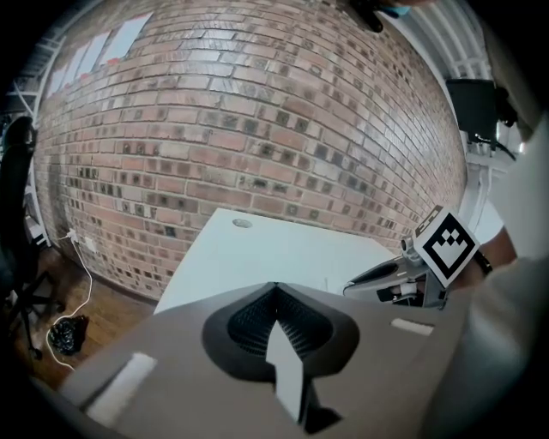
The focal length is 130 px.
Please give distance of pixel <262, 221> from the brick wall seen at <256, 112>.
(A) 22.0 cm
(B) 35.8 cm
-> (B) 35.8 cm
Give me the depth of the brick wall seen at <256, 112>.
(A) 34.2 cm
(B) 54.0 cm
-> (A) 34.2 cm
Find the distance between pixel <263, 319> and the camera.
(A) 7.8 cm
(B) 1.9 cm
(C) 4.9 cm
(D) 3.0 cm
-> (A) 7.8 cm
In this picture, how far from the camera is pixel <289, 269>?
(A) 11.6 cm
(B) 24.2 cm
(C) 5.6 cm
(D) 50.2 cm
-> (B) 24.2 cm
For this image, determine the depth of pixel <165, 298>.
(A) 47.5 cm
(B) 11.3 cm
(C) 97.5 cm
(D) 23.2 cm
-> (B) 11.3 cm
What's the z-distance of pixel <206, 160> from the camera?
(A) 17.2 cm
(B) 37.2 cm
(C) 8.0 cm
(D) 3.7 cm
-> (B) 37.2 cm
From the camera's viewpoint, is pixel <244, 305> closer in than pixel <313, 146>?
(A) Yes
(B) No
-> (A) Yes
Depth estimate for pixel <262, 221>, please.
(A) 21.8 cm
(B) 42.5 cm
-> (B) 42.5 cm
